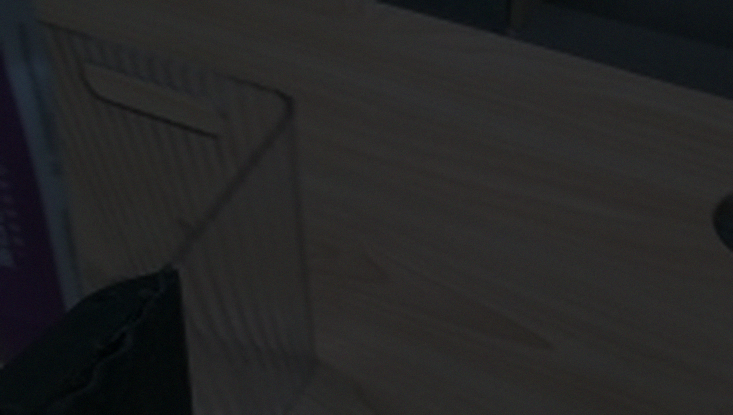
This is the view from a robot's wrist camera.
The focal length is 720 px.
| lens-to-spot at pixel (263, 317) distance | 211 millimeters |
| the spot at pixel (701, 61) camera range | 1381 millimeters |
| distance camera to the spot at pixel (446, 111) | 373 millimeters |
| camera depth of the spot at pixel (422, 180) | 338 millimeters |
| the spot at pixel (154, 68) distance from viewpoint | 212 millimeters |
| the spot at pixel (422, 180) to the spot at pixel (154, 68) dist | 155 millimeters |
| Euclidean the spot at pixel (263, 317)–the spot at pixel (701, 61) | 1390 millimeters |
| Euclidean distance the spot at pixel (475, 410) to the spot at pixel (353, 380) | 47 millimeters |
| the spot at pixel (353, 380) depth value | 266 millimeters |
